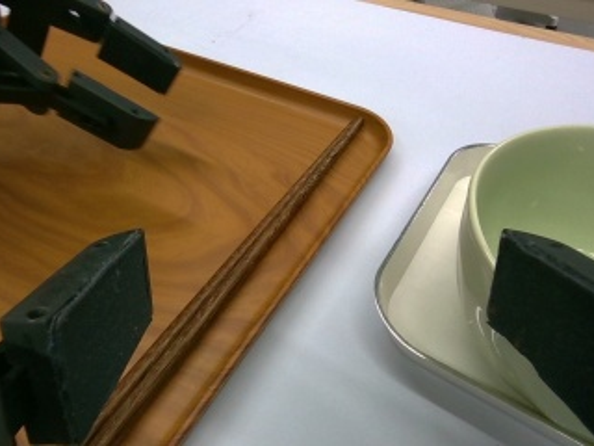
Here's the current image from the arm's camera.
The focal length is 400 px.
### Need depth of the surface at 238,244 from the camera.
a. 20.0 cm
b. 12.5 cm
a.

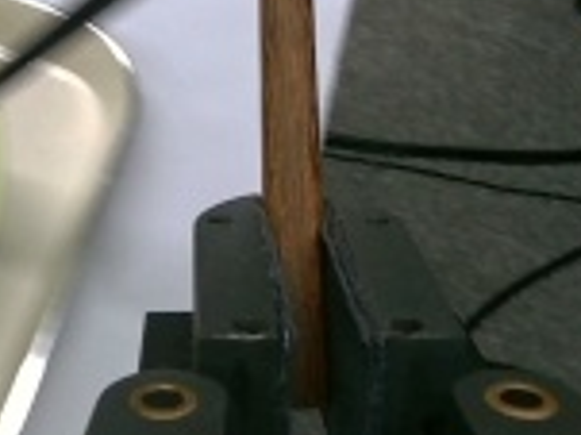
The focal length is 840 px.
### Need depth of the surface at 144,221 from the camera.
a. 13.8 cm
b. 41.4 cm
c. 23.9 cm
c.

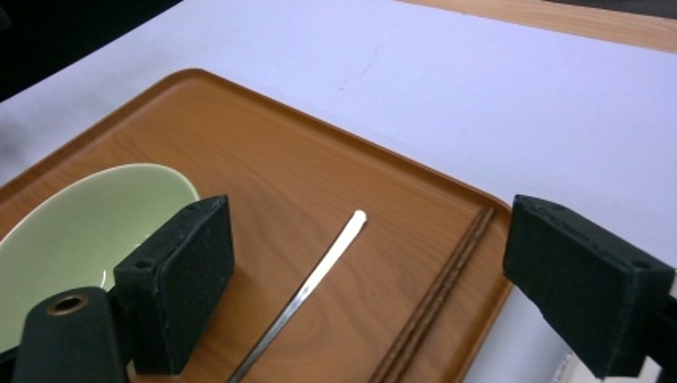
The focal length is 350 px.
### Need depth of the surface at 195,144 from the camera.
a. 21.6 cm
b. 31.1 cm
b.

